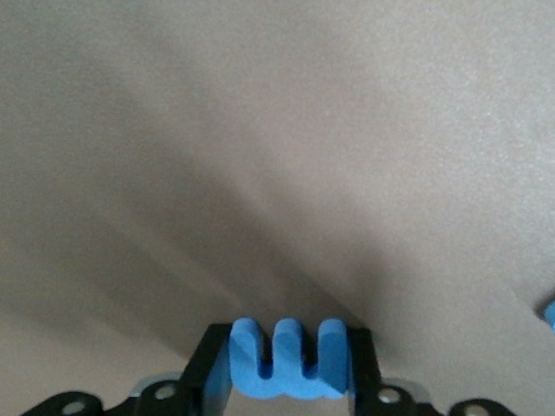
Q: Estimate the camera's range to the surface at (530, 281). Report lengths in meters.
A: 0.142
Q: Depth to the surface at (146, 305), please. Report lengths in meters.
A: 0.160
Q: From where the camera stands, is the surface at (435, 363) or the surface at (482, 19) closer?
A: surface at (482, 19)
